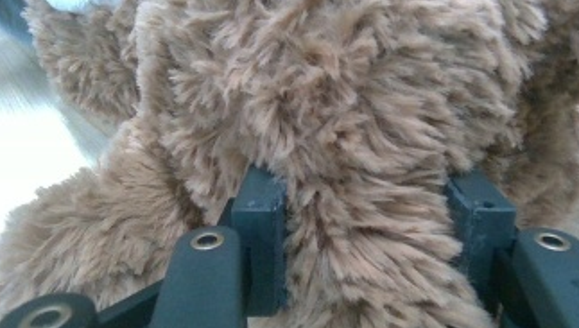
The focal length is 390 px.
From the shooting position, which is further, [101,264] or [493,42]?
[101,264]

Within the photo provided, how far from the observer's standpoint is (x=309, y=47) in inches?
3.11

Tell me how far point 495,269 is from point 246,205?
0.163 ft

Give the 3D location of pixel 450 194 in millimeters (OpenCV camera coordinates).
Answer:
(34, 6, 79)

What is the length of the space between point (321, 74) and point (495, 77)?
0.04m

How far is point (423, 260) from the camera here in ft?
0.24

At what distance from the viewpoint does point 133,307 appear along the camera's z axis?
66 millimetres

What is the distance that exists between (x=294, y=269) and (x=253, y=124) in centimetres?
3.2

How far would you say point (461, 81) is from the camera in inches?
2.99

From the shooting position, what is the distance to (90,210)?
0.10 metres

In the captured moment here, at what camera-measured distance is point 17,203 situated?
0.20 metres

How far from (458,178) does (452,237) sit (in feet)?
0.04

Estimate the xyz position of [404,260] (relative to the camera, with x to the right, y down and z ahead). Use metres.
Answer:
(0.022, 0.019, 0.074)

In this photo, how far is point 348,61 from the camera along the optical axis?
7.7cm

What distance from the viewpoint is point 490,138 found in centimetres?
8.2

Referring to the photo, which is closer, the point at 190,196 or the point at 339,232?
the point at 339,232

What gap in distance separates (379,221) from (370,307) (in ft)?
0.05

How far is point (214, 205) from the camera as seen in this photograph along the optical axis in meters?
0.10

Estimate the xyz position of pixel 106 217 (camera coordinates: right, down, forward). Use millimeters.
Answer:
(-44, 13, 99)

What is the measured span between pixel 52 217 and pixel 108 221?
0.52 inches
